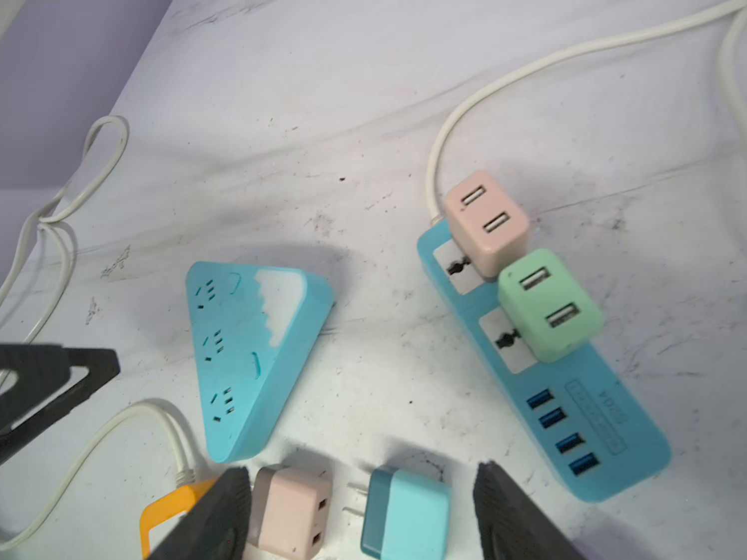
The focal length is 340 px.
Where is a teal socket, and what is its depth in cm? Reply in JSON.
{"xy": [408, 500], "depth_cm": 18.4}
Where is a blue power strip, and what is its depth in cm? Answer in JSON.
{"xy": [601, 442], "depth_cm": 16.0}
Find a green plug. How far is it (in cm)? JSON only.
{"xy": [555, 315], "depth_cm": 14.2}
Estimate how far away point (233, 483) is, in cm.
8.5
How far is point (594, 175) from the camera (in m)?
0.225
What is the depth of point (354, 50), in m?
0.340
